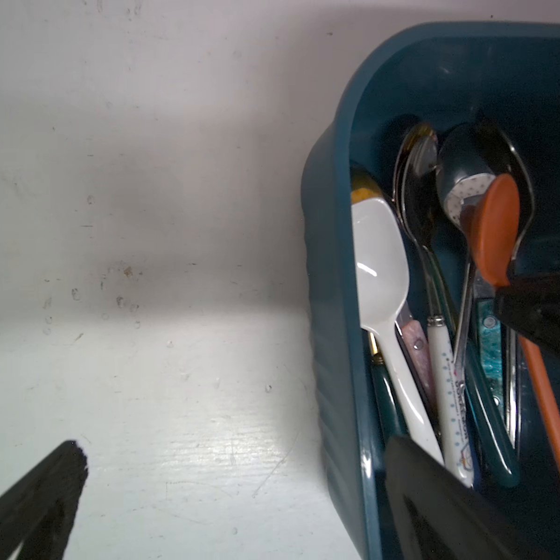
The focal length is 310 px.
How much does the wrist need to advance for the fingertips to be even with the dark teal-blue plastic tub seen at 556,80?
about 112 millimeters
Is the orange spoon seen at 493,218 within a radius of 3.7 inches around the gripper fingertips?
no
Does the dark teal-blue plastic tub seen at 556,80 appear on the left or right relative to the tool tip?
right
